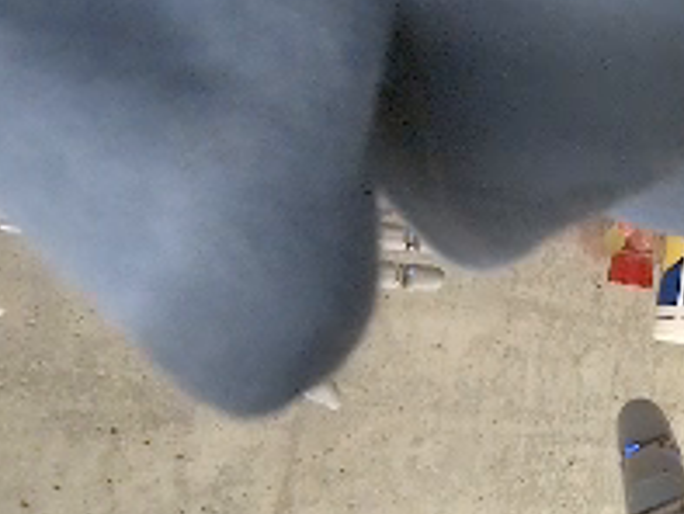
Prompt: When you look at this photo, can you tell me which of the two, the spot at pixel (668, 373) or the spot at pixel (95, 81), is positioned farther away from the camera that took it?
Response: spot at pixel (668, 373)

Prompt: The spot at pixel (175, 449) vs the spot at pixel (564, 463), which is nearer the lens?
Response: spot at pixel (175, 449)

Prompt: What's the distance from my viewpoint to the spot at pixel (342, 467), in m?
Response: 1.013

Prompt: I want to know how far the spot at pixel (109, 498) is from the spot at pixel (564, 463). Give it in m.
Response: 0.648

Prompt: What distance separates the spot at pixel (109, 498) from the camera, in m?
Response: 0.901

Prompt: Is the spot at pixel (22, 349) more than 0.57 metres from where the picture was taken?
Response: Yes.

